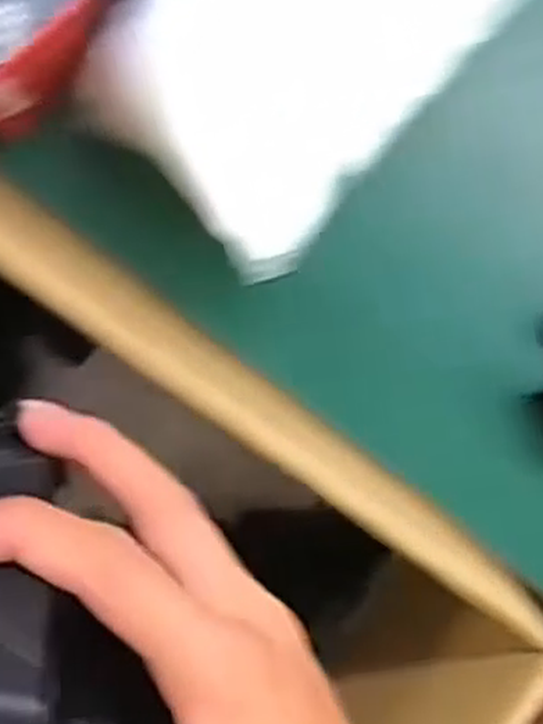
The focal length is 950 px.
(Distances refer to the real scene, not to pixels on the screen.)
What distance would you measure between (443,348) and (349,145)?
0.448 ft

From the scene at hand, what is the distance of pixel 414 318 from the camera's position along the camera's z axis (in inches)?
18.91

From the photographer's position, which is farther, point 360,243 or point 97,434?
point 360,243

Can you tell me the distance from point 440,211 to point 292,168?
0.127 metres

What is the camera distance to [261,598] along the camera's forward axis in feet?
0.855

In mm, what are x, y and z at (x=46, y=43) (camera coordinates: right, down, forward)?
(-86, -122, 367)

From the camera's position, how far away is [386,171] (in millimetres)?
473

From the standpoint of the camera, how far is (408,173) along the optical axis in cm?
47.4

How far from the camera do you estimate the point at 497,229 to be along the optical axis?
1.559 feet

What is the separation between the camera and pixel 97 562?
0.232 metres

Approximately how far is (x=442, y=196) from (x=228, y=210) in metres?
0.155

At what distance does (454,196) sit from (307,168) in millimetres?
125

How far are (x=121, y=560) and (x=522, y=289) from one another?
11.96 inches

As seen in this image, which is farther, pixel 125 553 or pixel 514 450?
pixel 514 450

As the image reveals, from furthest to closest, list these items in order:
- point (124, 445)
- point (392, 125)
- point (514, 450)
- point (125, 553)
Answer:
point (514, 450)
point (392, 125)
point (124, 445)
point (125, 553)

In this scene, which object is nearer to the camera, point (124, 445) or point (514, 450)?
point (124, 445)

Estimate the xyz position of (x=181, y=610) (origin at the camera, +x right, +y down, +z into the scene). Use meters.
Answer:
(-0.022, 0.061, 0.234)

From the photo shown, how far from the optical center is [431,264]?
0.479 meters

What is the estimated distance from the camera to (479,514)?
473mm

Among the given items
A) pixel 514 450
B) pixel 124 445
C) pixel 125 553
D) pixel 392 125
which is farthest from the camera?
pixel 514 450

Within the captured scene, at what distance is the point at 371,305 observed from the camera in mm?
482

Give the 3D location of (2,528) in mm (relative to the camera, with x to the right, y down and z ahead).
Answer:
(-66, 41, 236)

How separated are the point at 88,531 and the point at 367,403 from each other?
0.263 meters
